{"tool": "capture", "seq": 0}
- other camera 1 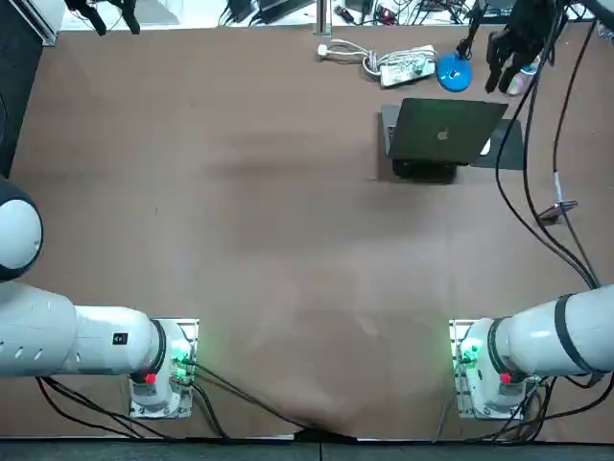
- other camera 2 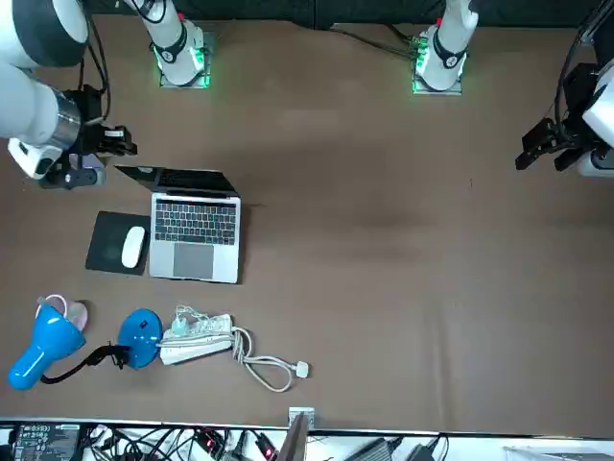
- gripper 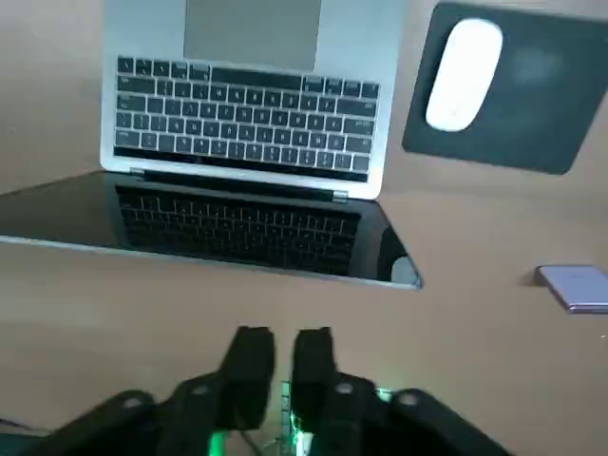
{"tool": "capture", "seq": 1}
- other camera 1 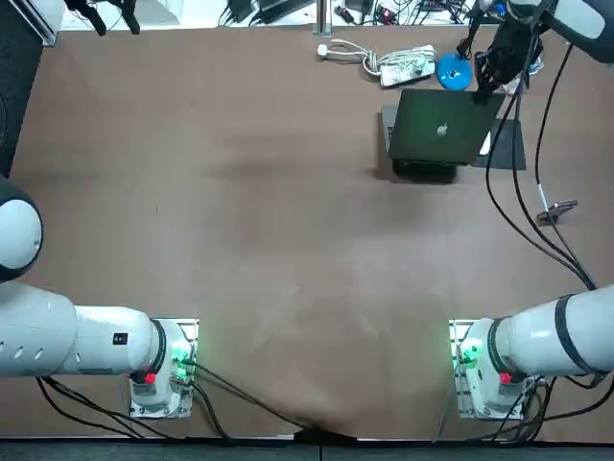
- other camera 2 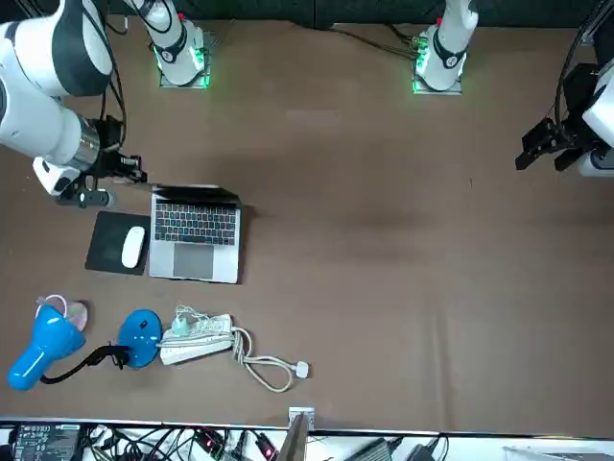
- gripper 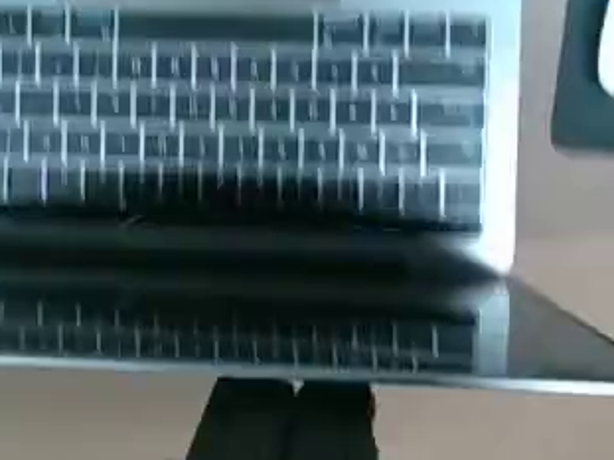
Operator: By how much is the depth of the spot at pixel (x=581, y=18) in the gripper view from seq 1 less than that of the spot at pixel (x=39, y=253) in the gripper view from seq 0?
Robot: 18.9 centimetres.
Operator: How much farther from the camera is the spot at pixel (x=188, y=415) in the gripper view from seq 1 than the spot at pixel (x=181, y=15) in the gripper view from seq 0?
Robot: 15.1 centimetres.
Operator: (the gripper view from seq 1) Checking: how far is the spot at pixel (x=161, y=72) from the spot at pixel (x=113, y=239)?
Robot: 8.4 centimetres.
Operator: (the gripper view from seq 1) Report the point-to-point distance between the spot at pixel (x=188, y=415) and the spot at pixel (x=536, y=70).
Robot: 31.8 centimetres.
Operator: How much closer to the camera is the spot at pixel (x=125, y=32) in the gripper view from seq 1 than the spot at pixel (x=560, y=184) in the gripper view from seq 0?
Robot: 10.7 centimetres.
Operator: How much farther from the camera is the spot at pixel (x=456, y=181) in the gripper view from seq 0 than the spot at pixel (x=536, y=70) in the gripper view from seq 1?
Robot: 7.0 centimetres.
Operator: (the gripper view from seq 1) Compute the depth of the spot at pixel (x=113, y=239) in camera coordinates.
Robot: 37.3 centimetres.
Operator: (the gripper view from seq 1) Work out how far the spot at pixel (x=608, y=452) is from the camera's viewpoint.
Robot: 50.1 centimetres.
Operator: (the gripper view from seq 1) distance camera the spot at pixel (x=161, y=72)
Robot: 35.9 centimetres.
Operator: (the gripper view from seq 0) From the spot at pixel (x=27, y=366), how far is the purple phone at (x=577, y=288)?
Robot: 93.2 centimetres.
